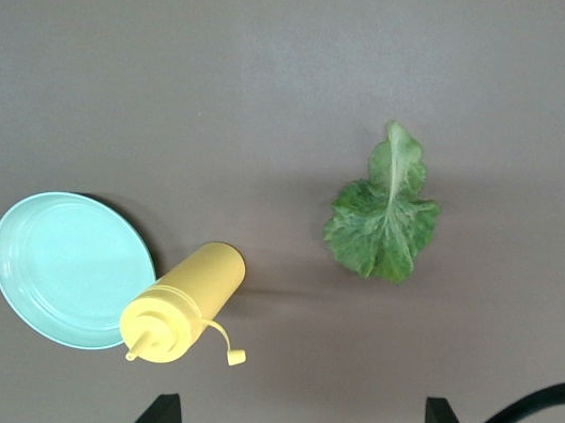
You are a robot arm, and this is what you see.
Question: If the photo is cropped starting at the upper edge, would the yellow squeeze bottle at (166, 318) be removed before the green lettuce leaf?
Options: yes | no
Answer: no

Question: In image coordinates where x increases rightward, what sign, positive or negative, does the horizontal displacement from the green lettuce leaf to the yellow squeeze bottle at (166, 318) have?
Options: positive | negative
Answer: negative

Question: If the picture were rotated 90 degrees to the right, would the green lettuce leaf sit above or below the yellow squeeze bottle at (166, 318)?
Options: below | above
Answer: below

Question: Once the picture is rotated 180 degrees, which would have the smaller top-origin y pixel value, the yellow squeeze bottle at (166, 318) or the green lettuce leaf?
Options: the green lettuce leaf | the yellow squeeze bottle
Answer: the yellow squeeze bottle

